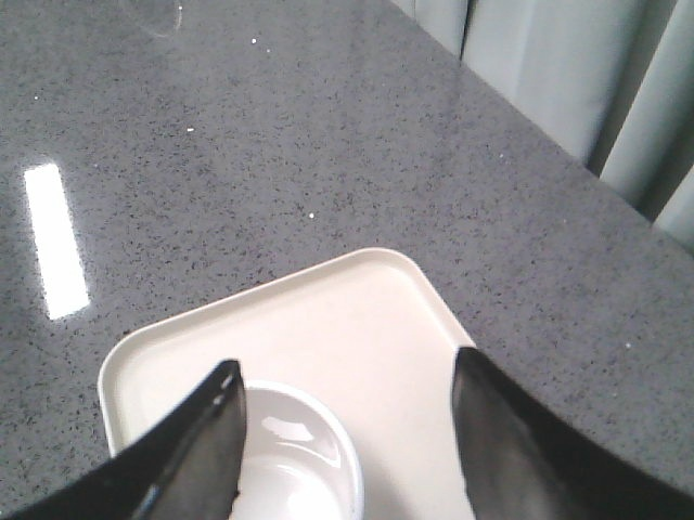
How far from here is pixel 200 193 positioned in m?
0.448

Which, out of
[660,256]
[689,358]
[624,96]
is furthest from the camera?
[624,96]

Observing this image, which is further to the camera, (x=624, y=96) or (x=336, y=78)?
(x=336, y=78)

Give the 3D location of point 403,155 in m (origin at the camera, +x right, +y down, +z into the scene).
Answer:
(0.055, -0.083, 0.483)

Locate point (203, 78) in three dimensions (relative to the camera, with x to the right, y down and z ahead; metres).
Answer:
(-0.145, -0.175, 0.556)

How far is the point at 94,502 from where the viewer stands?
0.215 feet

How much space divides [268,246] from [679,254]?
0.314m

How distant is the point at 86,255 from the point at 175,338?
109 mm

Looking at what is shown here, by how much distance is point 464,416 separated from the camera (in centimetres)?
10.4

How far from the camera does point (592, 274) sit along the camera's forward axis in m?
0.398

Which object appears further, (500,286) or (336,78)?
(336,78)

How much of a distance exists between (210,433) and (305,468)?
23.3 cm

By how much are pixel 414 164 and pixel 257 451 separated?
28.2cm

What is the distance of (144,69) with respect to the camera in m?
0.565

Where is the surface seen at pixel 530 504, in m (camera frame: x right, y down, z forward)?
(0.025, 0.034, 0.072)

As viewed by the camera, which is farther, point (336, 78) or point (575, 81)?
point (336, 78)

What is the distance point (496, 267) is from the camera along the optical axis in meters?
0.401

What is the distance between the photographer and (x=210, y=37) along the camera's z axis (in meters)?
0.609

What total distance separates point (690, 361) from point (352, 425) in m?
0.225

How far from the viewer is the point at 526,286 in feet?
1.278

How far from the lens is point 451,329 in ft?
1.167

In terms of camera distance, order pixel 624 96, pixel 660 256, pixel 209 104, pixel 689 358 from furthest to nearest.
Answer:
pixel 209 104 → pixel 624 96 → pixel 660 256 → pixel 689 358

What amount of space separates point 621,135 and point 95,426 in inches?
17.40
